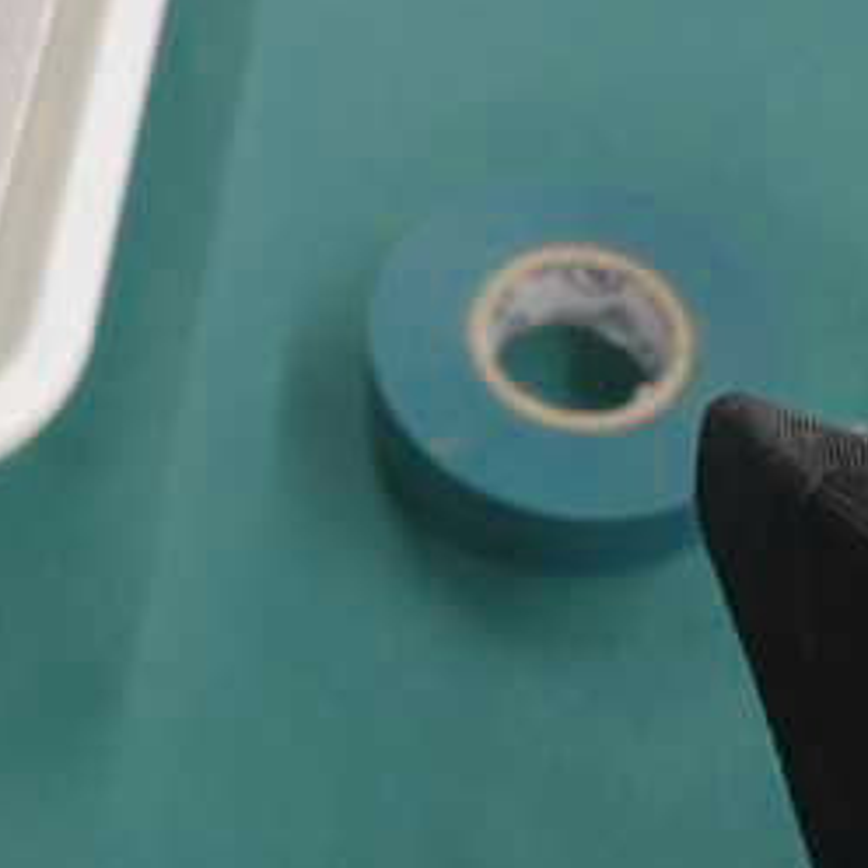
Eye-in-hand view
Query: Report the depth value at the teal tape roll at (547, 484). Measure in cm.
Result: Maybe 36.1 centimetres.
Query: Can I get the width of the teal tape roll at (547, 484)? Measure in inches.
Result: Looks like 2.6 inches.
